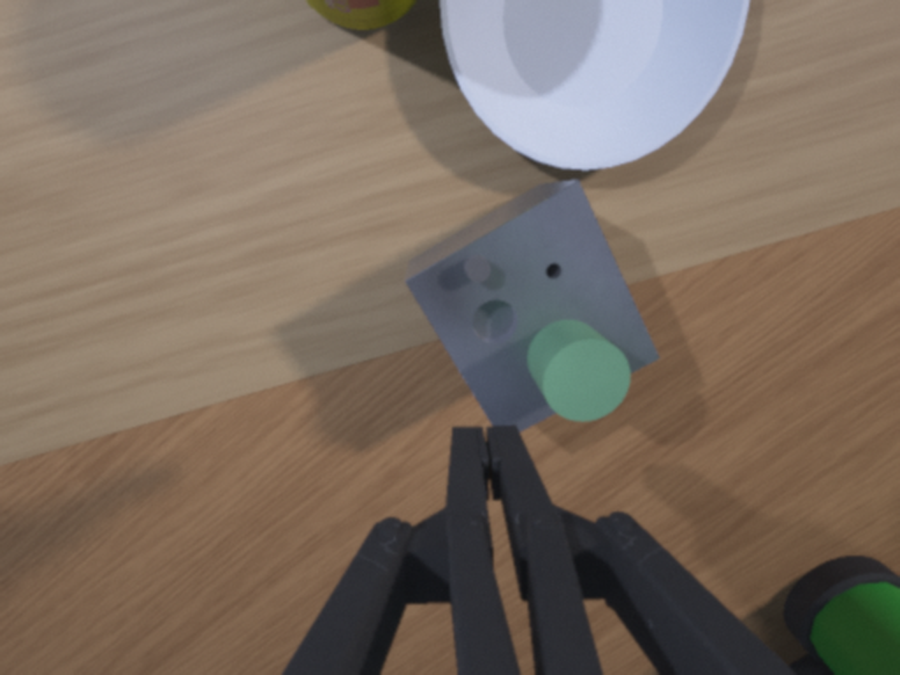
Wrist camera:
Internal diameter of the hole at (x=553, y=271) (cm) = 0.7
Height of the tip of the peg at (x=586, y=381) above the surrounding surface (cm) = 3.1
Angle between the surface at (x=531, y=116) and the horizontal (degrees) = 35
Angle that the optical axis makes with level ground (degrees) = 73
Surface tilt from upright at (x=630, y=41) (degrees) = 90
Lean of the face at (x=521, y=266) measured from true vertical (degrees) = 90
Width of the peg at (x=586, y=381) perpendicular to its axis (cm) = 3.7
